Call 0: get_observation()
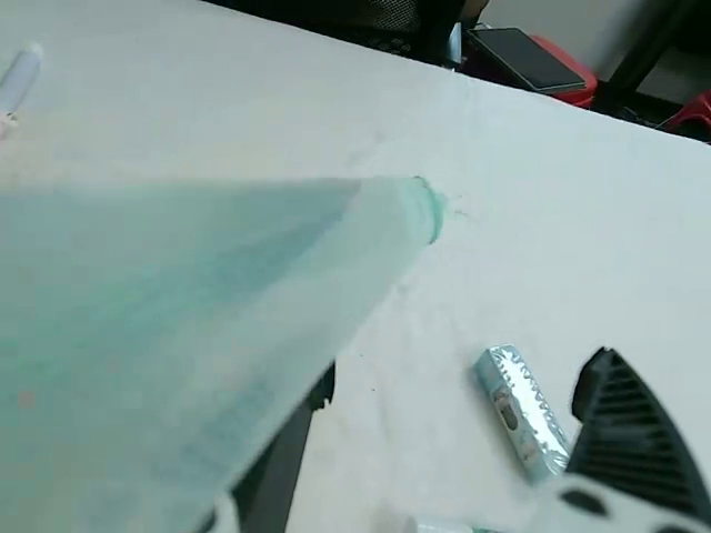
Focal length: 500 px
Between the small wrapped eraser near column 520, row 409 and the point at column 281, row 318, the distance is 10.8 cm.
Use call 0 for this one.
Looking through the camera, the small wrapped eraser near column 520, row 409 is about 21.0 cm away.
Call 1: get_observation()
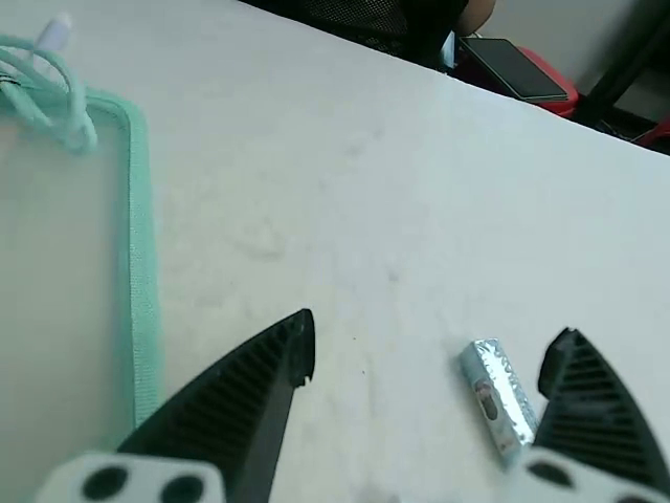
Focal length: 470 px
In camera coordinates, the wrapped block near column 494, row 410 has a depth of 21.5 cm.
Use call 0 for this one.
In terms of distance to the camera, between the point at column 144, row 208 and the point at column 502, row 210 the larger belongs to the point at column 502, row 210.
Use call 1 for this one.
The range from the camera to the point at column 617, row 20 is 164.1 cm.
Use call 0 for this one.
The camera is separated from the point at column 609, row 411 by 7.8 cm.
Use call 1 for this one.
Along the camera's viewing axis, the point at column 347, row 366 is 21.9 cm out.
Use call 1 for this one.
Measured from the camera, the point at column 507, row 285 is 27.8 cm away.
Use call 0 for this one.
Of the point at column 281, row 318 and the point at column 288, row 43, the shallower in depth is the point at column 281, row 318.
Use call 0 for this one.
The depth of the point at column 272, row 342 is 17.1 cm.
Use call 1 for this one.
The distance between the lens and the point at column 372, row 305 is 24.3 cm.
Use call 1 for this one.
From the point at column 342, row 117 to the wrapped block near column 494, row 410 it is 21.1 cm.
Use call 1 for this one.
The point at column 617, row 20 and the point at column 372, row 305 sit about 187.5 cm from each other.
